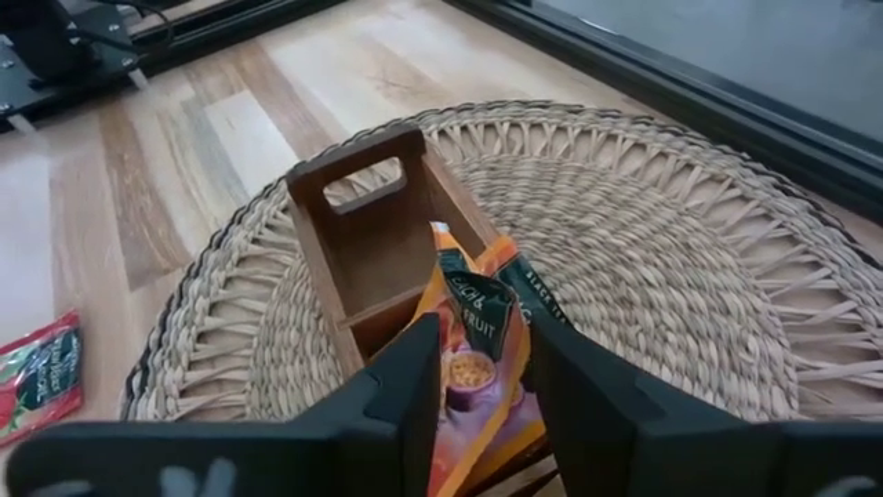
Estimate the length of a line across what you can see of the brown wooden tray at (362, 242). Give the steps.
True size ≈ 8.0 cm
Opposite edges: (312, 279), (453, 177)
Size in pixels = √((453 − 312)² + (279 − 177)²) = 174 px
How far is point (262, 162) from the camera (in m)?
0.336
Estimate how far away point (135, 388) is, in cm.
22.3
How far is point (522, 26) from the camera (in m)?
0.398
